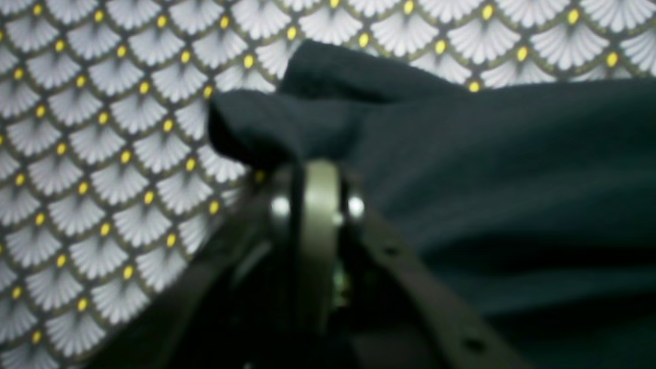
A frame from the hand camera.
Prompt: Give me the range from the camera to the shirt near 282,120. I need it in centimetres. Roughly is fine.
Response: Somewhere near 18cm.

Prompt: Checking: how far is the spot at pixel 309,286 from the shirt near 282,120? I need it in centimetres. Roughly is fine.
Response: The distance is about 10cm.

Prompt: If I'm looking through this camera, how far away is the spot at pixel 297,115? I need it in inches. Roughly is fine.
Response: Roughly 7in from the viewpoint.

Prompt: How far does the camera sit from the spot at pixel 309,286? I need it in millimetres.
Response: The spot at pixel 309,286 sits about 101mm away.

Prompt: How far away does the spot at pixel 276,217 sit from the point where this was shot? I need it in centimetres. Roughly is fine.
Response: I'd say 10cm.

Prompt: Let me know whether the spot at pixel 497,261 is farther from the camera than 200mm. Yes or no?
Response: no

